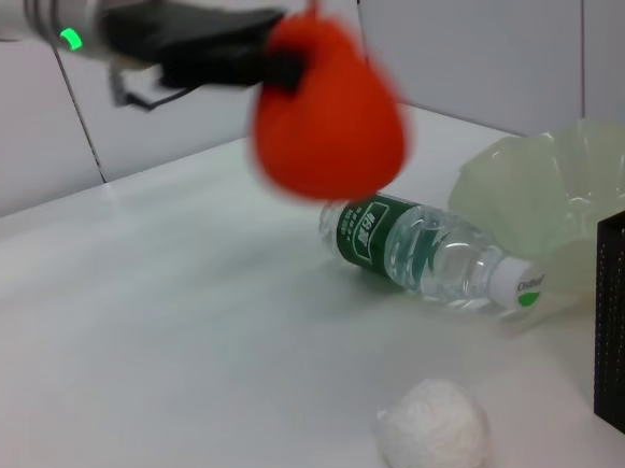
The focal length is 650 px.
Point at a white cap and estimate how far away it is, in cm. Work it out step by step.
Pixel: (515, 282)
Endpoints: (490, 277), (540, 290)
Size in pixels = √((540 − 490)² + (290 − 277)²) = 52 px
Actual size ≈ 3.1 cm
Distance = focal length × actual size ÷ size in pixels = 650 × 3.1 ÷ 52 = 38.8 cm
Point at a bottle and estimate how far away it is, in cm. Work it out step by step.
Pixel: (421, 246)
Endpoints: (417, 291), (445, 212)
Size in pixels = √((445 − 417)² + (291 − 212)²) = 84 px
Actual size ≈ 5.8 cm
Distance = focal length × actual size ÷ size in pixels = 650 × 5.8 ÷ 84 = 44.9 cm
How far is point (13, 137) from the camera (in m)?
0.798
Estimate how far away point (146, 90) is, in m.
0.839
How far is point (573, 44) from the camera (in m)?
0.575
